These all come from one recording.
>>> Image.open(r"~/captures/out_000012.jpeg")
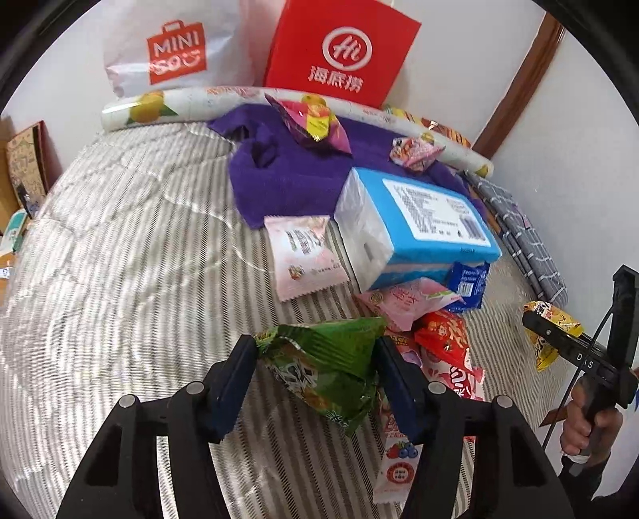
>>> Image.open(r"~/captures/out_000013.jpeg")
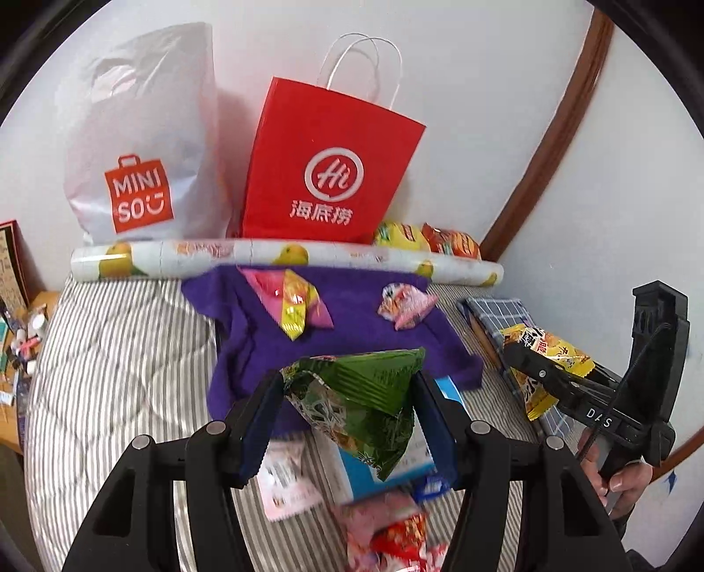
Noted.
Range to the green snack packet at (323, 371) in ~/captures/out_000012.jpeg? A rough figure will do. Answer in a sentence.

It's 104 mm away.

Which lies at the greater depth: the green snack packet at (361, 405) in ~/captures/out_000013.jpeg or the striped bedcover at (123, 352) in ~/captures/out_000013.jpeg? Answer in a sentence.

The striped bedcover is deeper.

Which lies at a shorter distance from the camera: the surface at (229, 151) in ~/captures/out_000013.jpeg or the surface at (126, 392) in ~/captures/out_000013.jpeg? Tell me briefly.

The surface at (126, 392) in ~/captures/out_000013.jpeg, it seems.

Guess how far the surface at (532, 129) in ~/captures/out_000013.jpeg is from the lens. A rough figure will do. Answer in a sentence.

I'd estimate 486 mm.

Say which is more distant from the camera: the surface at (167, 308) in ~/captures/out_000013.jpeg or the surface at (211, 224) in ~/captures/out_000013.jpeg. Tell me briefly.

The surface at (211, 224) in ~/captures/out_000013.jpeg, by depth.

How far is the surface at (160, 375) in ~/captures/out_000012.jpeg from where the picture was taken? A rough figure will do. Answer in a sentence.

I'd say 114 mm.

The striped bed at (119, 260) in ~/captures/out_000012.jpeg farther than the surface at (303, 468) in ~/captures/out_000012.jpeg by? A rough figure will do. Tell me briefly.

Just about 34 mm.

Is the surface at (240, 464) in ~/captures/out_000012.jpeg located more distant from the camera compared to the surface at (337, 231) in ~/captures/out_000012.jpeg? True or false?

False.

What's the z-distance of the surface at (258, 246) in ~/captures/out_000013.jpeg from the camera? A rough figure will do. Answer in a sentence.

I'd estimate 342 mm.

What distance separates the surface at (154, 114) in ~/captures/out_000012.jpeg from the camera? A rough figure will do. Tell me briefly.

237 mm, roughly.

